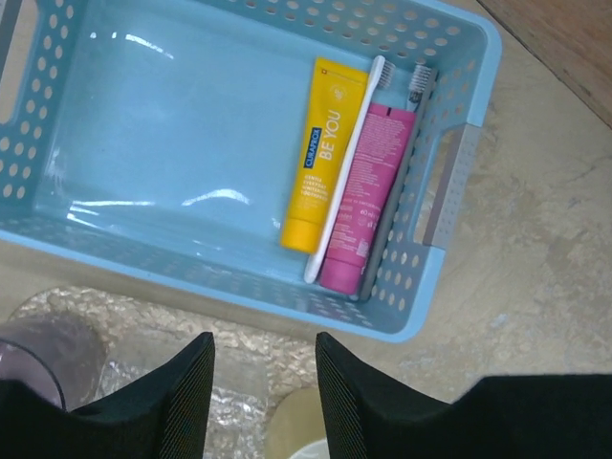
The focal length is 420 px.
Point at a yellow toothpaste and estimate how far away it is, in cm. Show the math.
Position in the image: (339, 81)
Edge pixels: (303, 252), (343, 65)
Size in the image = √((343 - 303)² + (252 - 65)²) = 191 px
True size ≈ 14.9 cm
Depth = focal length × true size / size in the image = 420 × 14.9 / 191 = 32.8 cm
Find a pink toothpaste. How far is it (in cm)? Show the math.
Position in the image: (390, 121)
Edge pixels: (335, 290), (393, 109)
Size in the image = √((393 - 335)² + (290 - 109)²) = 190 px
True size ≈ 14.7 cm
Depth = focal length × true size / size in the image = 420 × 14.7 / 190 = 32.5 cm
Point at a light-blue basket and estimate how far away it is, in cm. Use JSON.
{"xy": [131, 176], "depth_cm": 32.0}
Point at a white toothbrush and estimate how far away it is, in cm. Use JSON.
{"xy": [382, 72], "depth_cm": 31.5}
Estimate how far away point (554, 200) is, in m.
0.349
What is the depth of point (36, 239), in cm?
23.8
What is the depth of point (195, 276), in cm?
26.5
